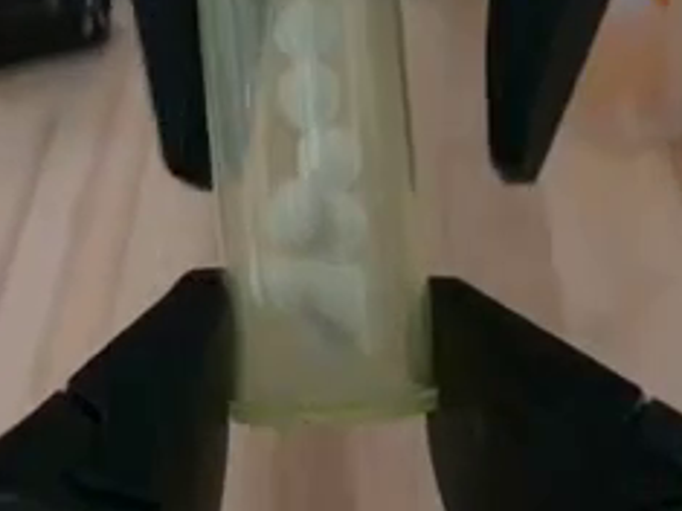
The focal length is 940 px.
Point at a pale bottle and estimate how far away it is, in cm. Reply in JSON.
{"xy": [309, 132], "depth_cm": 10.0}
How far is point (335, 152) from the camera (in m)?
0.100
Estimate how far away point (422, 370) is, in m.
0.101
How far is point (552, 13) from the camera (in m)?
0.106
